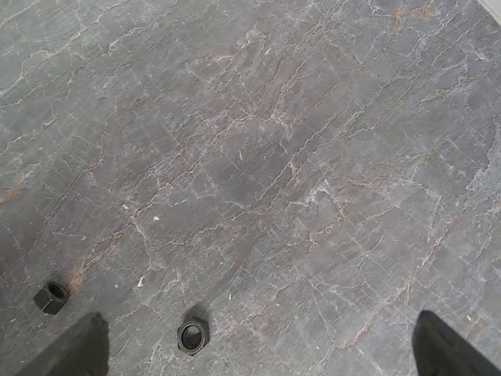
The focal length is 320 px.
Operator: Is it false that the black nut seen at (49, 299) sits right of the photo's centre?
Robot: Yes
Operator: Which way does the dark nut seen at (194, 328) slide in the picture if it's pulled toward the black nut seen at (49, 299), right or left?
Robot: Left
